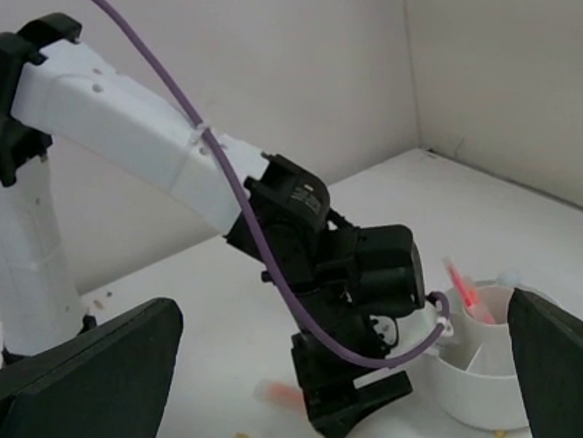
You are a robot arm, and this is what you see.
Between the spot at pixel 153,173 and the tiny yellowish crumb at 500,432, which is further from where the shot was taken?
tiny yellowish crumb at 500,432
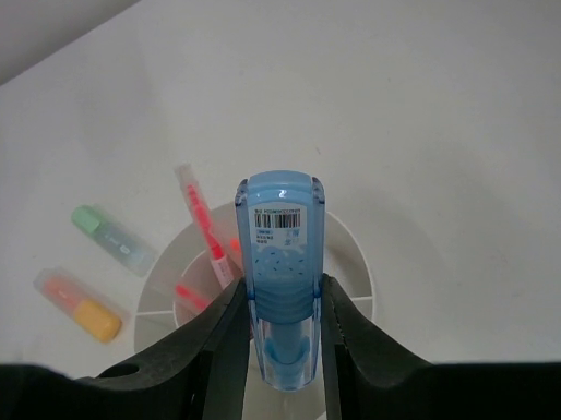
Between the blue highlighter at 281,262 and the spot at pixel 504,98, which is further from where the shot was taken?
spot at pixel 504,98
